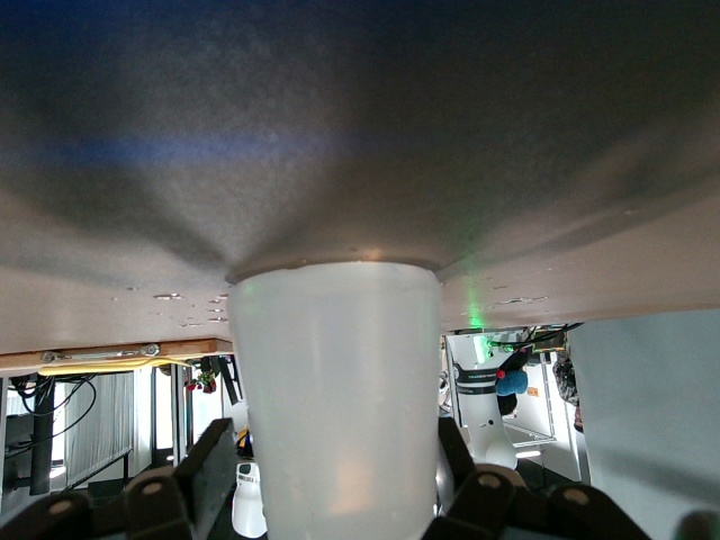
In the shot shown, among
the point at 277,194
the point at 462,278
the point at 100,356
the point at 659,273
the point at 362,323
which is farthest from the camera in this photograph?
the point at 100,356

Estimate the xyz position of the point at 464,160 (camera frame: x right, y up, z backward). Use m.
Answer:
(0.015, 0.016, -0.063)

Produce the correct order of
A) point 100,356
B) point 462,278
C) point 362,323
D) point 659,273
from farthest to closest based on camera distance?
1. point 100,356
2. point 659,273
3. point 462,278
4. point 362,323

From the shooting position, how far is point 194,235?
0.286ft

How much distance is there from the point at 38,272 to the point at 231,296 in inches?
1.89

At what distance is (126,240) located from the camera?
3.41 inches

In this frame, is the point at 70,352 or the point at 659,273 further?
the point at 70,352

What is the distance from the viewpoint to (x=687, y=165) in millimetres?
72

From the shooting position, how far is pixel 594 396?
6.408 ft

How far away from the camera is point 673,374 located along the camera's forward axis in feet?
5.039

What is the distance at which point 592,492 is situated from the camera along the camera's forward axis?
10.1cm

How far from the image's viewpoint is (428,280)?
132mm

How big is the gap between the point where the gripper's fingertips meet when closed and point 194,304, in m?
0.079

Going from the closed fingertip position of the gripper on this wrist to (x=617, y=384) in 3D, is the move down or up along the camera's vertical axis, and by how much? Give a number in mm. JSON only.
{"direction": "down", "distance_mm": 412}

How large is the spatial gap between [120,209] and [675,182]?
0.097 metres

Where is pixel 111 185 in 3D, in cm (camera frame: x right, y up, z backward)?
(-3.6, 1.2, -6.2)

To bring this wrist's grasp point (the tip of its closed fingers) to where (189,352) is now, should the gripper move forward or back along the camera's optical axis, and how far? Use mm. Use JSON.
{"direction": "forward", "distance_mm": 339}

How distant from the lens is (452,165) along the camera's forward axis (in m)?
0.065

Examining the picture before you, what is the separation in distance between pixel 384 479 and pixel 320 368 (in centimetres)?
3.5

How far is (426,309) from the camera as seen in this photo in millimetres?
127

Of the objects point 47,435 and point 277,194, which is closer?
point 277,194

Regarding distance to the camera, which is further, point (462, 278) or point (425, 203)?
point (462, 278)

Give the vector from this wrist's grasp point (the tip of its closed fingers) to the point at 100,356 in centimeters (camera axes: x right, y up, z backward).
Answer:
(-27.6, -3.3, -31.0)

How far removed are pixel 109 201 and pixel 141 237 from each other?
19 mm

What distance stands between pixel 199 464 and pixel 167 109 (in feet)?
0.351

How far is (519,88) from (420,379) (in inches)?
3.58

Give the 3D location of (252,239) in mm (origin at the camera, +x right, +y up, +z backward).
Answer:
(-23, 7, -93)
